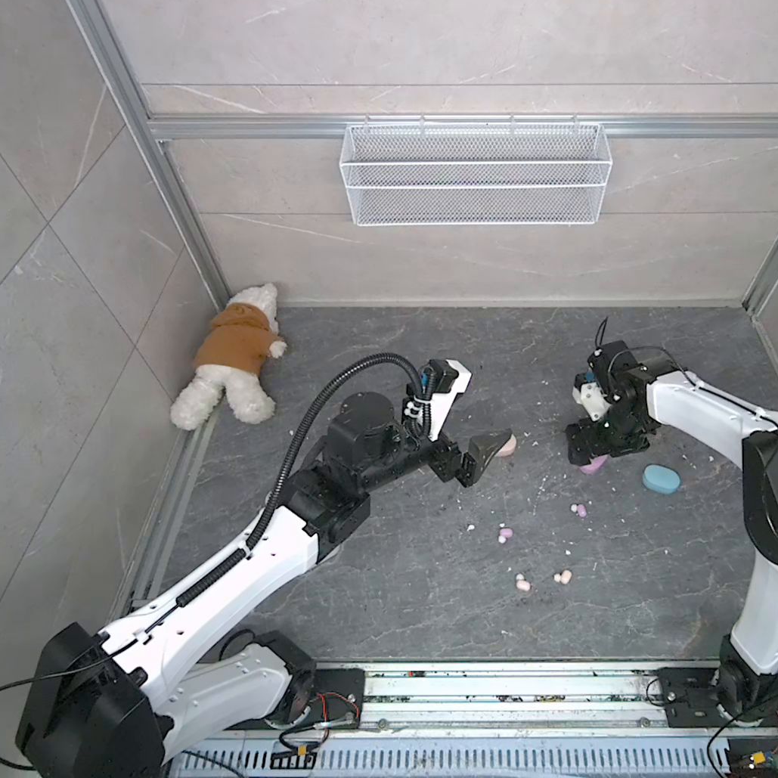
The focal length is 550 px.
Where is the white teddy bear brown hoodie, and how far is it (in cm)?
(238, 341), 107.0 cm
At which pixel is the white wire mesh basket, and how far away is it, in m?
(574, 159), 0.941 m
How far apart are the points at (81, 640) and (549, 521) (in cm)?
66.2
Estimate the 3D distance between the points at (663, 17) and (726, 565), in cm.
84.4
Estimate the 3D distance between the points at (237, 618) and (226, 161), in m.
0.816
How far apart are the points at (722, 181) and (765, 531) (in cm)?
73.5
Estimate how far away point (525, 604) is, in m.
0.832
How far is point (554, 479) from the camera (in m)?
0.968
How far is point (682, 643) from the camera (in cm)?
80.2
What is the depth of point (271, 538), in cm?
51.9
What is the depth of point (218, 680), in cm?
55.3
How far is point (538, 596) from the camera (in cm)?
84.0
